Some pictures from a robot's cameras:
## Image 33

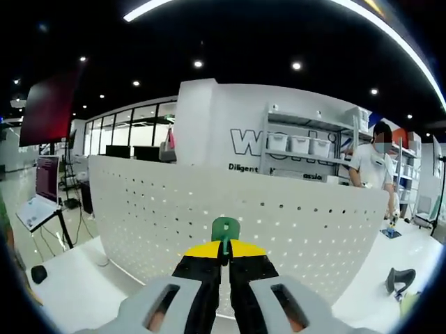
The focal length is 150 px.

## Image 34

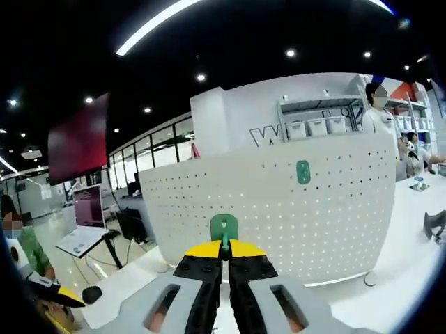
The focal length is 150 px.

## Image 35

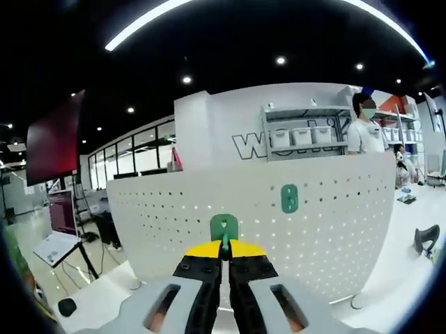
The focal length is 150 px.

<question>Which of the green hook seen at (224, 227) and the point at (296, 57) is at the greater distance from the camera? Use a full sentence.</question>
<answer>Checking the green hook seen at (224, 227) against the point at (296, 57), the farther from the camera turns out to be the point at (296, 57).</answer>
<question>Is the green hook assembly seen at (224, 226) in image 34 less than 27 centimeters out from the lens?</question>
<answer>Yes.</answer>
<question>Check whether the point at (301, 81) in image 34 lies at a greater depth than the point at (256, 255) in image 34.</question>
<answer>Yes.</answer>
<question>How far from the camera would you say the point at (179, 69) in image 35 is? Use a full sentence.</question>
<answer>The distance from the camera to the point at (179, 69) in image 35 is 220.5 centimeters.</answer>
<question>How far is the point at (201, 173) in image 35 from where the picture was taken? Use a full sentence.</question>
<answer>The distance between the lens and the point at (201, 173) in image 35 is 23.8 centimeters.</answer>
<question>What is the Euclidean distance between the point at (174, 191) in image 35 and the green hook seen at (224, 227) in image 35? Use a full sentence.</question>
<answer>The Euclidean distance from the point at (174, 191) in image 35 to the green hook seen at (224, 227) in image 35 measures 16.3 centimeters.</answer>
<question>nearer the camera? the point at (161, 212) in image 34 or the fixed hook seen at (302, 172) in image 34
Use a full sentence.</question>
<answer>For the point at (161, 212) in image 34 versus the fixed hook seen at (302, 172) in image 34, closer to the camera is the fixed hook seen at (302, 172) in image 34.</answer>
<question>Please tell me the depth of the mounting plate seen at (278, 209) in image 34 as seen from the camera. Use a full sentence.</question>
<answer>The estimated depth of the mounting plate seen at (278, 209) in image 34 from the camera is 27.4 centimeters.</answer>
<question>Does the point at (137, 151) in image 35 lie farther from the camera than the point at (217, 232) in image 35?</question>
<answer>Yes.</answer>
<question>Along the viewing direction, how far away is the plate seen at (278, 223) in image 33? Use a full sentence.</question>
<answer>Seen from the camera, the plate seen at (278, 223) in image 33 lies at a depth of 18.6 centimeters.</answer>
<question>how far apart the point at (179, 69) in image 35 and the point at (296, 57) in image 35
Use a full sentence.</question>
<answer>The distance of the point at (179, 69) in image 35 from the point at (296, 57) in image 35 is about 219.3 centimeters.</answer>
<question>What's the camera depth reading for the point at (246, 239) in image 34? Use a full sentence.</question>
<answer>The distance from the camera to the point at (246, 239) in image 34 is 31.1 centimeters.</answer>
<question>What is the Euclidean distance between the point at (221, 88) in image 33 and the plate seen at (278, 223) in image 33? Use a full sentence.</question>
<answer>Going straight from the point at (221, 88) in image 33 to the plate seen at (278, 223) in image 33 covers 297.0 centimeters.</answer>
